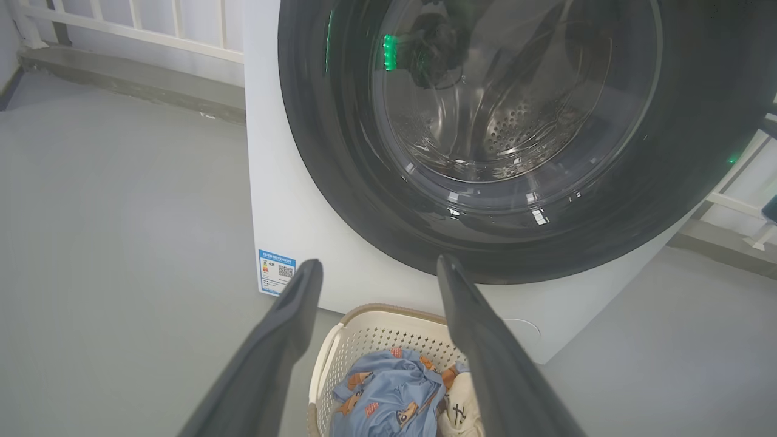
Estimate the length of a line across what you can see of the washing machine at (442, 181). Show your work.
Actual span ≈ 56.0 cm
Endpoints: (250, 181), (717, 181)
Apparent span = 717 - 250 = 467 px
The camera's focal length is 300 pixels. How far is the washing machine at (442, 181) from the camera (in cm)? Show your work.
Depth = focal length × actual span / apparent span = 300 × 56.0 / 467 = 36.0 cm
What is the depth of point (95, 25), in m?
1.177
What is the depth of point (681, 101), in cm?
27.8
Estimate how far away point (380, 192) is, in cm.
38.8
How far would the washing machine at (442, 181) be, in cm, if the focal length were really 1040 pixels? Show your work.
Depth = focal length × actual span / apparent span = 1040 × 56.0 / 467 = 124.7 cm
